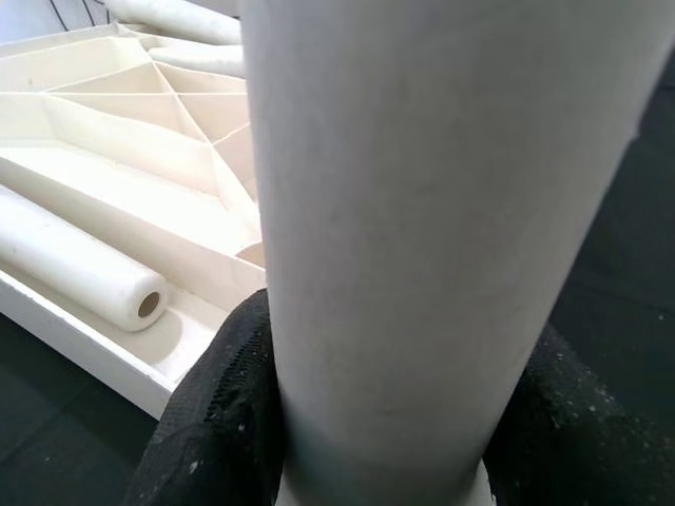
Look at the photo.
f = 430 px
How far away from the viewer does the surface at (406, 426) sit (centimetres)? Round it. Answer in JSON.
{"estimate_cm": 6}
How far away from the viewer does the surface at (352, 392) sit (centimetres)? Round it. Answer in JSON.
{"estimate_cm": 5}
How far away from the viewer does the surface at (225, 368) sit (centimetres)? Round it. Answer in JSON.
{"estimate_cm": 6}
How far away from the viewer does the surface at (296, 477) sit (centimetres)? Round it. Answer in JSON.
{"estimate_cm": 7}
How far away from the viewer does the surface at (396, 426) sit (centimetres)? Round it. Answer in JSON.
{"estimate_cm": 6}
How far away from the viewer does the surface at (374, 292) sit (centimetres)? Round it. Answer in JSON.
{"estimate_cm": 5}
